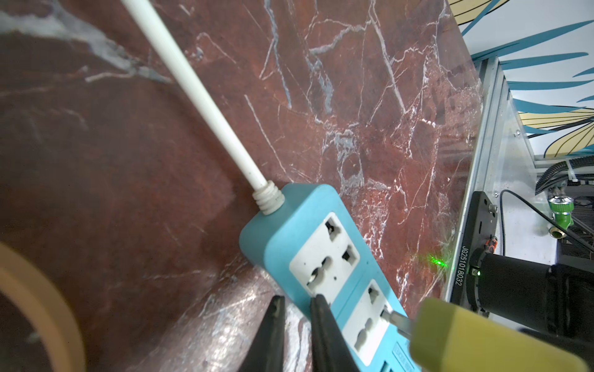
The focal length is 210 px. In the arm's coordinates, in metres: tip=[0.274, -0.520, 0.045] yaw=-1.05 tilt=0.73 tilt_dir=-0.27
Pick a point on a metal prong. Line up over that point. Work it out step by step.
Metal prong: at (393, 318)
Going straight down, the gripper lands at: (296, 303)
Gap right in the picture ≈ 0.058 m
Gap up in the picture ≈ -0.021 m
Picture right, in the arm's axes = (cos(yaw), sin(yaw)) = (cos(-1.05), sin(-1.05)) = (0.498, -0.867)
Picture up, in the arm's axes = (-sin(yaw), cos(yaw)) = (0.867, 0.498)
Move = gap right × picture right + gap up × picture up = 0.058 × (0.498, -0.867) + (-0.021) × (0.867, 0.498) = (0.011, -0.061) m
Goal = tip + move = (0.274, -0.520) + (0.011, -0.061) = (0.285, -0.581) m
Length of the move = √(0.011² + (-0.061)²) = 0.062 m
Lined up before moving (within 0.02 m)? 0.062 ≥ 0.02, so no
